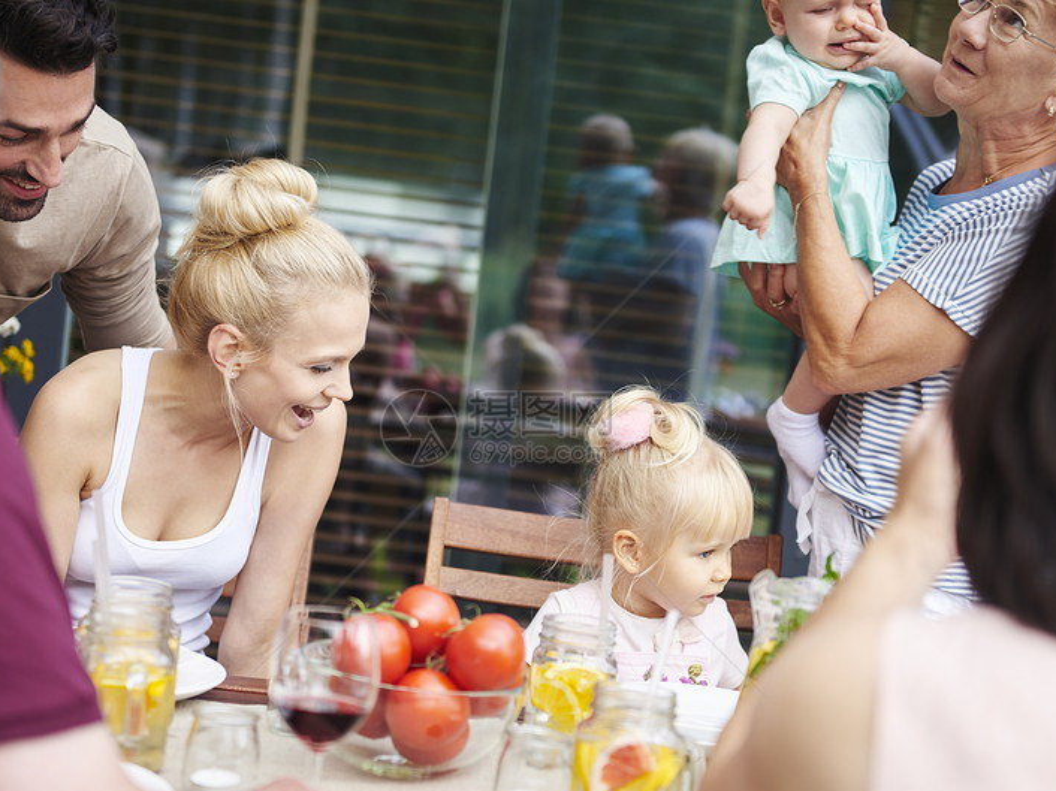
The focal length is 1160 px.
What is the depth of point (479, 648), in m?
1.375
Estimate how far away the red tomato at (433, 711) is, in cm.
134.7
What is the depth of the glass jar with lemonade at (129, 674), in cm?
133.0
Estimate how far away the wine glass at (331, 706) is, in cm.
125.8
